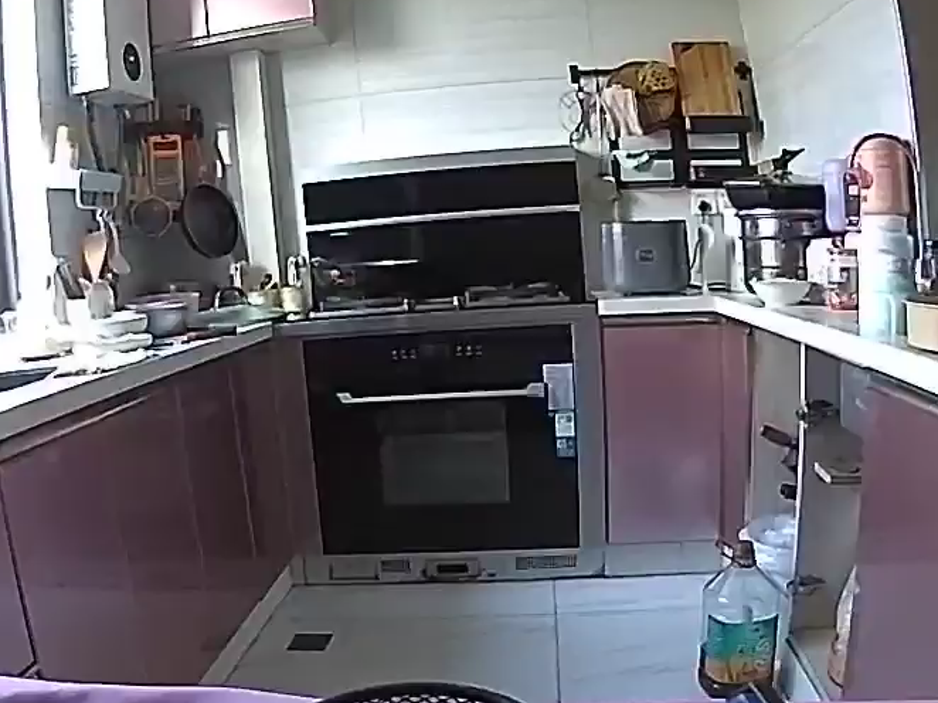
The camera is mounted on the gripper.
### Scanning the image from left to right, is the bottle @ (743, 628) passed before the oven @ (442, 445)?
no

### Reading the image from left to right, which do you come to first, the bottle @ (743, 628) or the oven @ (442, 445)?
the oven

### Is it false that the bottle @ (743, 628) is closer to the camera than the oven @ (442, 445)?
no

